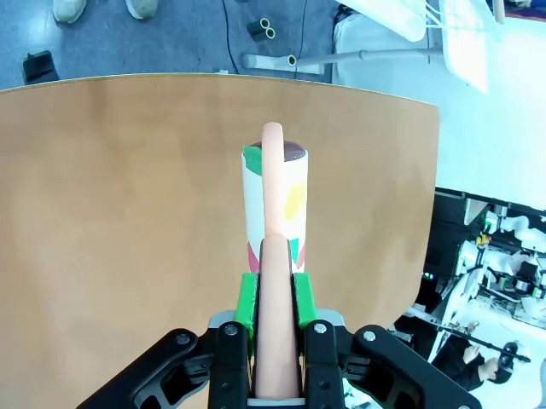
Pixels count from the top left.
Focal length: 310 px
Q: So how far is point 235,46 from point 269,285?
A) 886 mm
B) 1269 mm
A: B) 1269 mm
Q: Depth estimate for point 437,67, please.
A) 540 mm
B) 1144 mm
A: B) 1144 mm
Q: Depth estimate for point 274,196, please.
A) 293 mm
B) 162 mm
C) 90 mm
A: B) 162 mm
